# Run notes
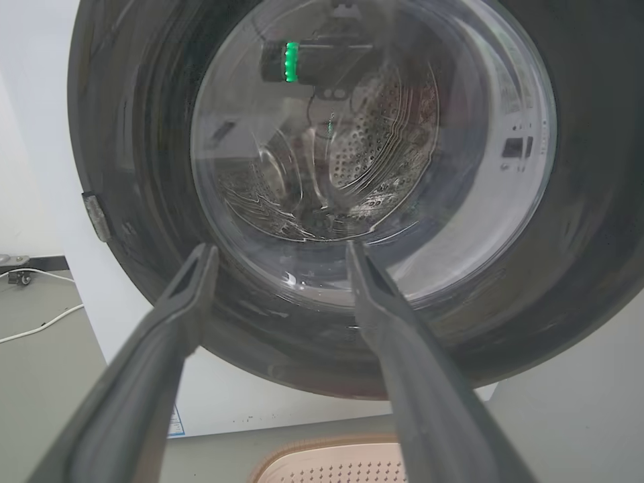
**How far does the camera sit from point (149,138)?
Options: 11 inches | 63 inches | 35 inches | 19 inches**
11 inches

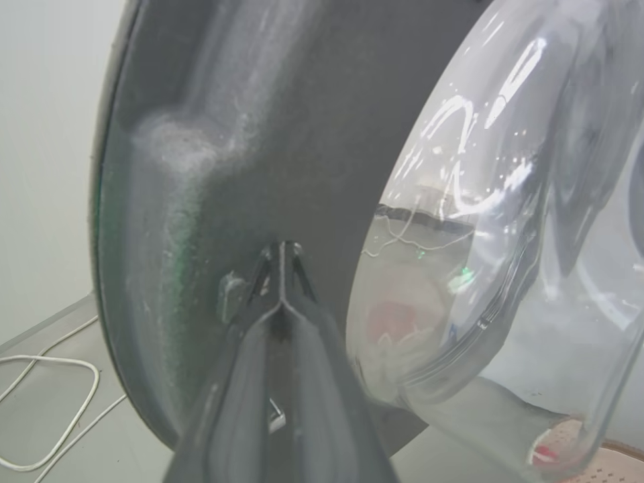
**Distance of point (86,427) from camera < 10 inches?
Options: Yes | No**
No

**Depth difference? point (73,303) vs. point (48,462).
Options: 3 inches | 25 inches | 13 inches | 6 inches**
13 inches

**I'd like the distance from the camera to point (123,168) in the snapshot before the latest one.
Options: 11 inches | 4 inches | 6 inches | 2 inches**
11 inches

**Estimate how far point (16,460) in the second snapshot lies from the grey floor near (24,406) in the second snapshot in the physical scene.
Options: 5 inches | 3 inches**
5 inches

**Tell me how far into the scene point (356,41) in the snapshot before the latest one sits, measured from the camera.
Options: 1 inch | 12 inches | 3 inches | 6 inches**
12 inches

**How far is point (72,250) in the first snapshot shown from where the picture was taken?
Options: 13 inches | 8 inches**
13 inches

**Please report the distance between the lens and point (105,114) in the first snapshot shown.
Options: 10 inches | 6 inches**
10 inches

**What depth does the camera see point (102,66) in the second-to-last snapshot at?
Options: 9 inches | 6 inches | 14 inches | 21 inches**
9 inches

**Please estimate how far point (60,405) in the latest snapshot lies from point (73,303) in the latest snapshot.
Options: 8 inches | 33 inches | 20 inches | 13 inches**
13 inches

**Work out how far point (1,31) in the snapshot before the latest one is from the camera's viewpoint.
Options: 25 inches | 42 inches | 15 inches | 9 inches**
9 inches

